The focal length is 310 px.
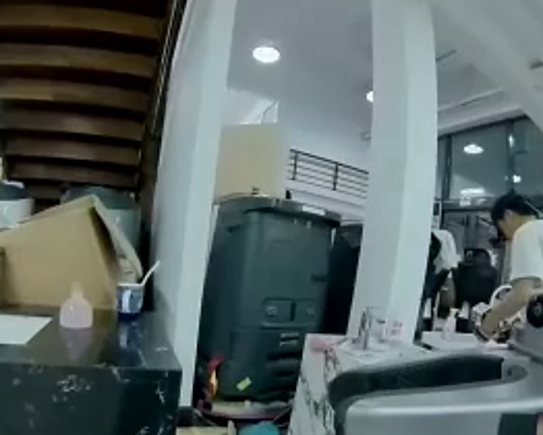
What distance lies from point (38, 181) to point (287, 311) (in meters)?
2.795

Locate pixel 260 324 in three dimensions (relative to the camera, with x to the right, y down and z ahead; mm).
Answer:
(-42, 459, 1298)

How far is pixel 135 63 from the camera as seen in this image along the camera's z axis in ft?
6.655

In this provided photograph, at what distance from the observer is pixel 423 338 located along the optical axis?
1.499 m

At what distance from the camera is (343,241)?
173.7cm

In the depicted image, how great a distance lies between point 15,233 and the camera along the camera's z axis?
0.723m

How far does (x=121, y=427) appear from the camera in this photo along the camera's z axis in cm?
40.2

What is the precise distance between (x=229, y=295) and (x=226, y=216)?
36.0cm

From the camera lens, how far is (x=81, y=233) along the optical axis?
79.2cm

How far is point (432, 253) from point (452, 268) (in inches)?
7.57

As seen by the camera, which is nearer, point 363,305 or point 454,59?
point 363,305

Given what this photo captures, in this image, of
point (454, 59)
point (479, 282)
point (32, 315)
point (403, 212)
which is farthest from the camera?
point (454, 59)

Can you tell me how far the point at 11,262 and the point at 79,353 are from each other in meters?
0.518

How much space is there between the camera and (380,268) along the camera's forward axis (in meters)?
1.395

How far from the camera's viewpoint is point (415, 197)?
4.559 feet

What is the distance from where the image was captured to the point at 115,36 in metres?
1.830

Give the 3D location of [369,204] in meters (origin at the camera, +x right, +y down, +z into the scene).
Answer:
(0.479, -0.073, 1.551)

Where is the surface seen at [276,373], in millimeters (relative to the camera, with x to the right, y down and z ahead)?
(41, 707, 1311)

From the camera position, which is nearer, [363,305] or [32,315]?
[32,315]

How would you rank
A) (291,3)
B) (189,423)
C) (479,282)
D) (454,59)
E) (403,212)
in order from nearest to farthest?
(189,423) → (403,212) → (479,282) → (291,3) → (454,59)

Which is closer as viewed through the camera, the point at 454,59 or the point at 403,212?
the point at 403,212

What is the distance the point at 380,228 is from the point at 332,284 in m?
0.428

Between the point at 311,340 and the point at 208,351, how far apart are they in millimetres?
507
